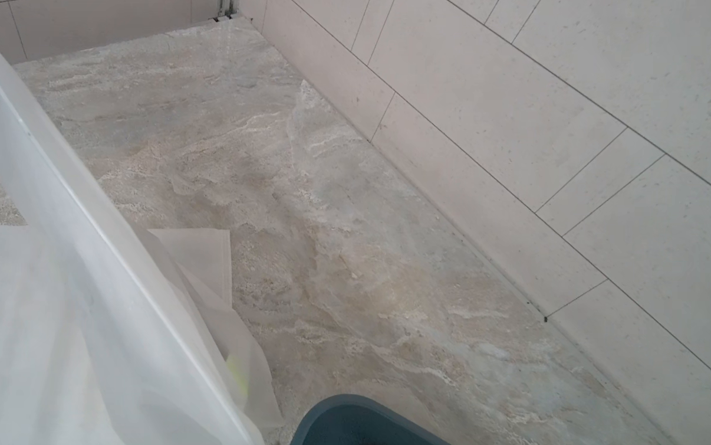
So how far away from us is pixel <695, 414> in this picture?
About 49.8 cm.
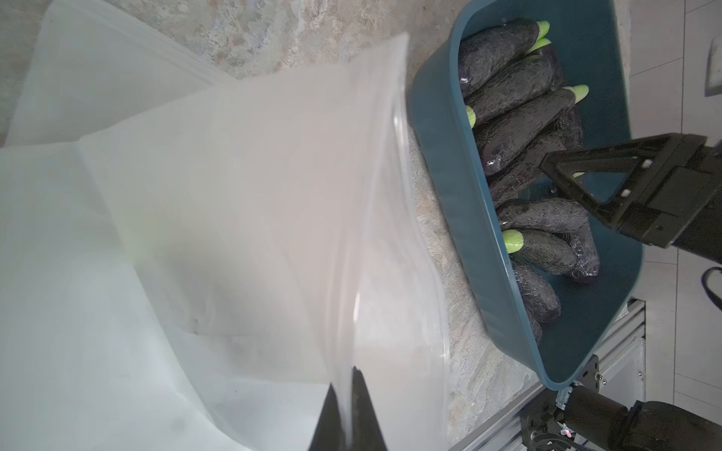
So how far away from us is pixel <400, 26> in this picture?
About 22.6 cm.
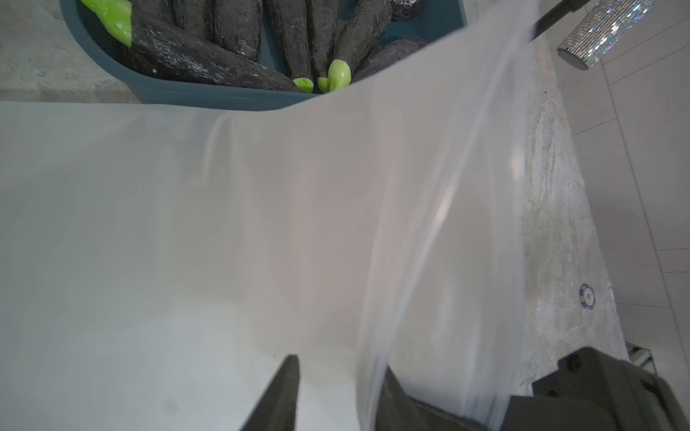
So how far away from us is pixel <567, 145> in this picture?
About 44.7 cm.
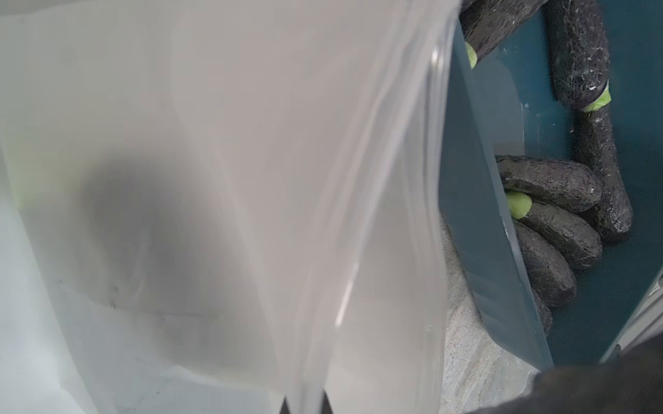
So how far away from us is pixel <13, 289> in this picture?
About 14.1 cm.
